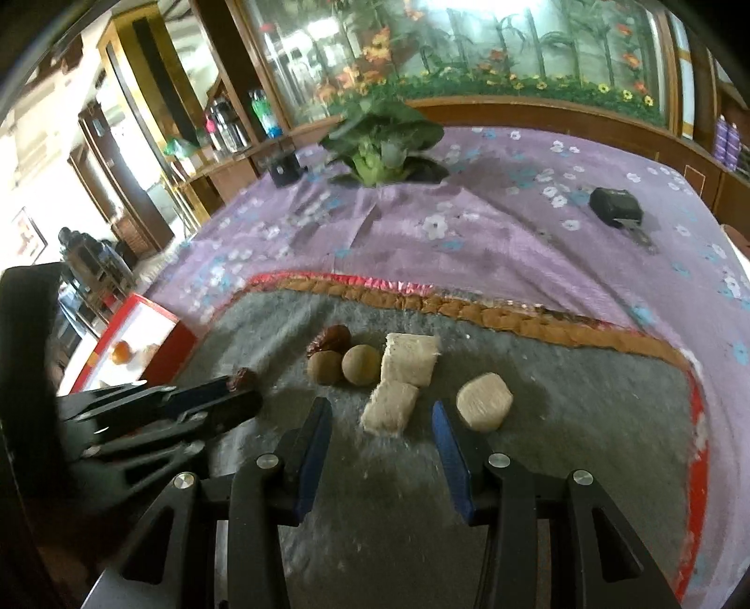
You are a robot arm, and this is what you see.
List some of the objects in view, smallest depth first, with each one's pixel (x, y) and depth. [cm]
- gray cloth mat: [383, 530]; 11.7 cm
- beige cube: [483, 402]; 13.0 cm
- beige cube: [389, 409]; 13.1 cm
- beige cube: [410, 359]; 14.2 cm
- round brown ball: [361, 364]; 15.5 cm
- round brown ball: [324, 367]; 16.5 cm
- red and white box: [160, 343]; 20.7 cm
- green leafy vegetable: [376, 139]; 28.4 cm
- small black box: [285, 170]; 43.8 cm

